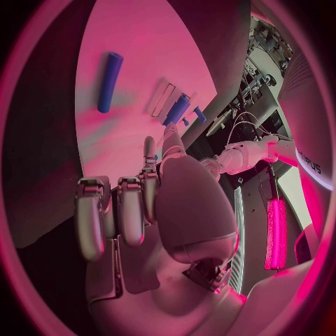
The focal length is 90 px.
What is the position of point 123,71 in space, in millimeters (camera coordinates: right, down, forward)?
(-44, -81, 73)

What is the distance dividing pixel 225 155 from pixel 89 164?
0.446 meters

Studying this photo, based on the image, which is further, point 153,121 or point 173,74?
point 153,121

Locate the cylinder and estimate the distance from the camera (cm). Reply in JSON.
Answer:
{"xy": [108, 80], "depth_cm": 6.1}

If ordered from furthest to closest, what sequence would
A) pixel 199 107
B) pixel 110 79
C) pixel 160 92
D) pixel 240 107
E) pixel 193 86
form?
pixel 240 107 → pixel 199 107 → pixel 193 86 → pixel 160 92 → pixel 110 79

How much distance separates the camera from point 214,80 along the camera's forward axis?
196 millimetres

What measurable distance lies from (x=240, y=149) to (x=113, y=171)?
491mm

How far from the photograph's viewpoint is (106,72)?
0.184 ft

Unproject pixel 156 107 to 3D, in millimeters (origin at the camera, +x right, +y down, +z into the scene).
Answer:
(-14, -77, 140)

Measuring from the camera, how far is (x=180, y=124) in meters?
0.280

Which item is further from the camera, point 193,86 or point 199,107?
point 199,107

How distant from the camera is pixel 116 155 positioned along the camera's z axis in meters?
0.185

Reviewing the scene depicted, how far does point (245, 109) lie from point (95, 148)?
3.254 feet

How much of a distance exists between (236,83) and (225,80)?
0.627ft

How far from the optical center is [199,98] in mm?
222

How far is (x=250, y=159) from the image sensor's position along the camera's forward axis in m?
0.316

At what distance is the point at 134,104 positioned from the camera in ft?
0.393

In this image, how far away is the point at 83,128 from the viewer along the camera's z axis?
0.088 m
